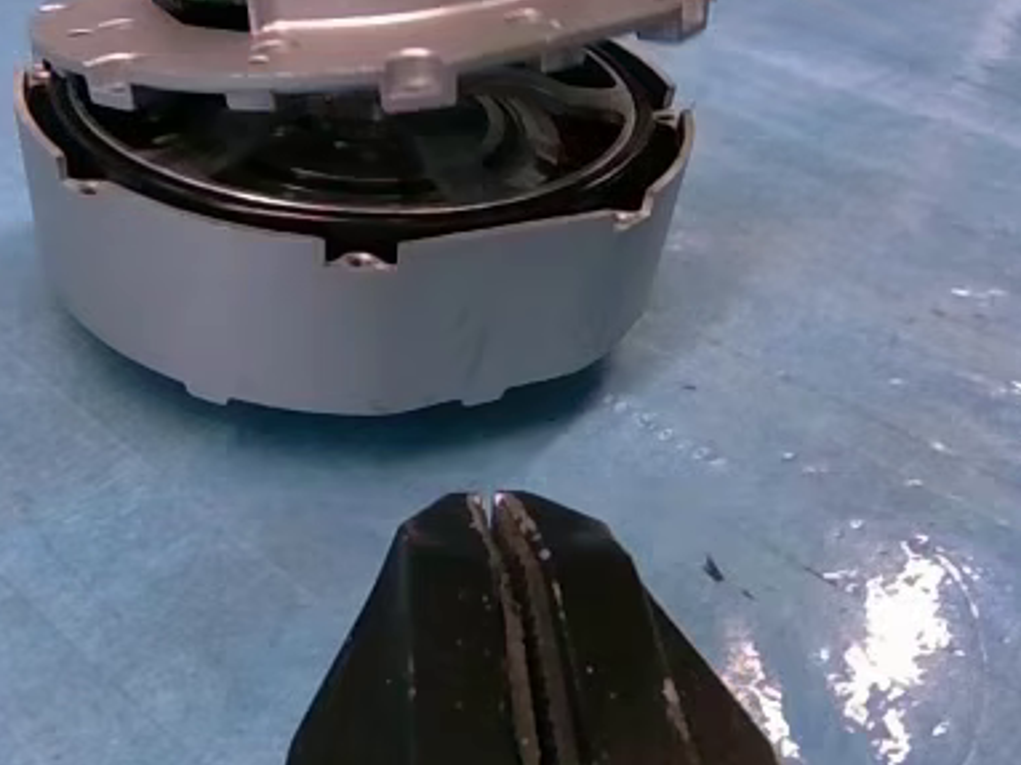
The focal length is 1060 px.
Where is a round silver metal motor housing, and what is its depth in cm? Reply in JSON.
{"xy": [353, 166], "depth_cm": 12.5}
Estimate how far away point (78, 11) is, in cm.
13.5
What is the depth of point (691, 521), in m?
0.135
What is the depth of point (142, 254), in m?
0.126
